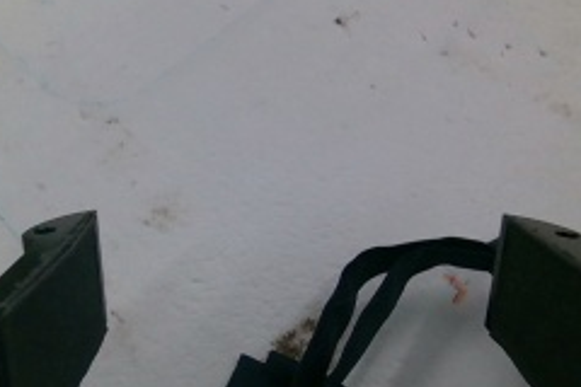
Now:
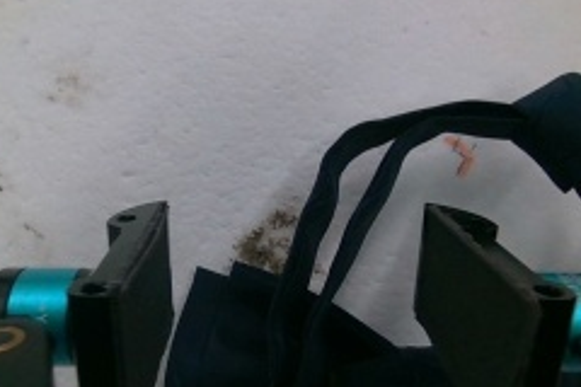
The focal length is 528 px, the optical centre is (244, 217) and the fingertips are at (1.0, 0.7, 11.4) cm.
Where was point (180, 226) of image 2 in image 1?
[230, 323]
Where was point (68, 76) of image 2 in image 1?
[161, 208]
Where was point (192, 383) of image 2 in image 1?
out of view
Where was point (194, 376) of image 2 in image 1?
out of view
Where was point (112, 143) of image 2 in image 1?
[186, 258]
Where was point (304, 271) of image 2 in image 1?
[323, 351]
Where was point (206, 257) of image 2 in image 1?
[249, 349]
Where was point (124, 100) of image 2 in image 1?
[200, 228]
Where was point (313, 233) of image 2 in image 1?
[331, 324]
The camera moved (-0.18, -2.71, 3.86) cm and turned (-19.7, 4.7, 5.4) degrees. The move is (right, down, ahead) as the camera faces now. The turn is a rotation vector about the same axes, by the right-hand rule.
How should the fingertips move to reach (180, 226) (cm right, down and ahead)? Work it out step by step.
Match in image 1: (230, 323)
Lens distortion: small
With the camera's turn undone = (230, 323) rotated by (19.7, -4.7, -5.4) degrees = (188, 143)
Parallax in y = 143 - 226 = -83 px
Pixels from centre = 143 - 217 = -74 px
Depth = (focal length * move down - pixels from centre * move ahead) / parallax = (528 * (-2.71) - (-74) * 3.86) / (-83) = (-1430.88 - (-285.64)) / (-83) = -1145.24 / (-83) = 13.8 cm
Right of the camera = (x - centre x) * depth / focal length = (180 - 244) * 13.8 / 528 = -1.7 cm
Down from the camera = (y - centre y) * depth / focal length = (226 - 217) * 13.8 / 528 = 0.2 cm
From the fingertips = (right, down, depth) - fingertips = (-1.7, 0.2, 13.8) - (1.0, 0.7, 11.4) = (-2.7, -0.5, 2.4) cm
Would closing now pinch that exact spot? no
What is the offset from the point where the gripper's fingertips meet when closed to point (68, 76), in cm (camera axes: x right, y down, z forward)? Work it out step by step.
Match in image 1: (161, 208)
Lens distortion: small
With the camera's turn undone = (161, 208) rotated by (19.7, -4.7, -5.4) degrees = (99, 27)
Parallax in y = 27 - 76 = -49 px
Pixels from centre = 27 - 217 = -190 px
Depth = (focal length * move down - pixels from centre * move ahead) / parallax = (528 * (-2.71) - (-190) * 3.86) / (-49) = (-1430.88 - (-733.4)) / (-49) = -697.48 / (-49) = 14.2 cm
Right of the camera = (x - centre x) * depth / focal length = (68 - 244) * 14.2 / 528 = -4.7 cm
Down from the camera = (y - centre y) * depth / focal length = (76 - 217) * 14.2 / 528 = -3.8 cm
From the fingertips = (right, down, depth) - fingertips = (-4.7, -3.8, 14.2) - (1.0, 0.7, 11.4) = (-5.7, -4.5, 2.8) cm
Would closing now pinch that exact spot? no
